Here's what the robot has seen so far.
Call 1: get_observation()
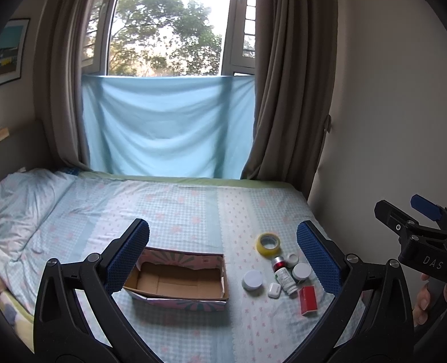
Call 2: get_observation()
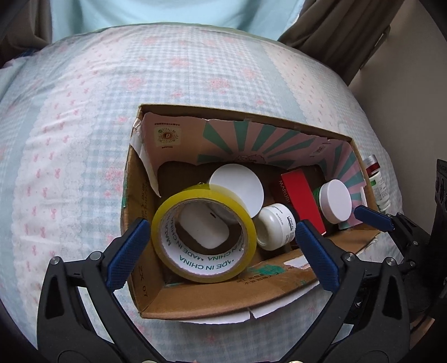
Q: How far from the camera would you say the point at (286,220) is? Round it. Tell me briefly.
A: The camera is 18 centimeters from the point at (286,220).
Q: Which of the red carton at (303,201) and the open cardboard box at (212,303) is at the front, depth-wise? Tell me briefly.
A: That would be the open cardboard box.
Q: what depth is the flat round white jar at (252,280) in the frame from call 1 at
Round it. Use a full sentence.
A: The flat round white jar at (252,280) in the frame from call 1 sits about 53 centimeters away.
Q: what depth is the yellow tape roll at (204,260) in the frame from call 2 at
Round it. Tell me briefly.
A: Roughly 17 centimeters from the viewpoint.
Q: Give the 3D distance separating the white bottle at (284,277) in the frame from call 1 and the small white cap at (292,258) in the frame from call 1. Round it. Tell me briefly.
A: Roughly 9 centimeters in a straight line.
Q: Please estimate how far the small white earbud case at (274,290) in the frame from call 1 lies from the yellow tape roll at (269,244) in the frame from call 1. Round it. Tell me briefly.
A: Around 22 centimeters.
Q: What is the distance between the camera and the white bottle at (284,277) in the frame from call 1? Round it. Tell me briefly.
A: Close to 53 centimeters.
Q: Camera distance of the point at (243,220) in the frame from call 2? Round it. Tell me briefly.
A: Looks like 14 centimeters.
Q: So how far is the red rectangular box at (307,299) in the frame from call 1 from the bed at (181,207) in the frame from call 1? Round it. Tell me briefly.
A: Straight line: 69 centimeters.
